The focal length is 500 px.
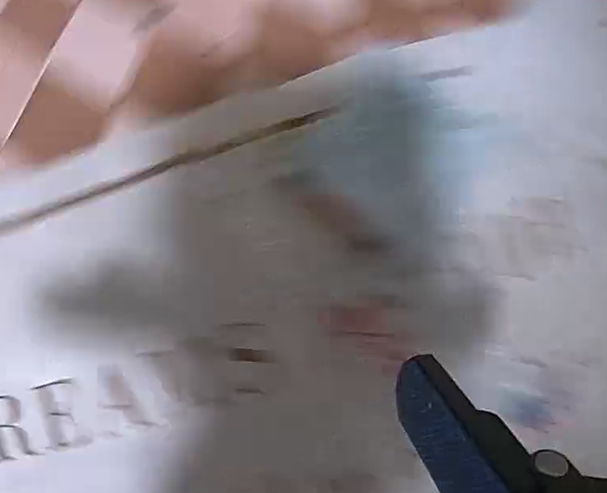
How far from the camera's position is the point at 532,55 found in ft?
0.681

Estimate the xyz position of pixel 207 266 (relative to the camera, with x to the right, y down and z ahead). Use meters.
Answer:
(-0.035, 0.007, 0.177)

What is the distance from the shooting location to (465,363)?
0.564 ft

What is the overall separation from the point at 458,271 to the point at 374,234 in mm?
35

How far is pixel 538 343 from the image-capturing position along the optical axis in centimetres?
17.5

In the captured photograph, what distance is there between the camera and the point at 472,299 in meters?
0.177

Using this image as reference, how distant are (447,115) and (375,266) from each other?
0.236 ft

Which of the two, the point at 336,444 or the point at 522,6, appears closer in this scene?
the point at 336,444

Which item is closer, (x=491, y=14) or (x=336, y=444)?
(x=336, y=444)

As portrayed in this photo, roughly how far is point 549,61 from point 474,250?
0.354ft

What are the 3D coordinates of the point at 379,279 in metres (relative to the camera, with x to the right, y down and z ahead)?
(0.028, 0.012, 0.180)

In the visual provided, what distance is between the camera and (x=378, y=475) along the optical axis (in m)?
0.162

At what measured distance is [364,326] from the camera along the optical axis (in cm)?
17.6

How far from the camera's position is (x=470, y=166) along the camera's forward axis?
19.0 cm

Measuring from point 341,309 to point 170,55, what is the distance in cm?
13.2

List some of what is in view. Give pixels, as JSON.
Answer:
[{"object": "white mat", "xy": [106, 473]}]

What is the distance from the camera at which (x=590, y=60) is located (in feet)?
0.695
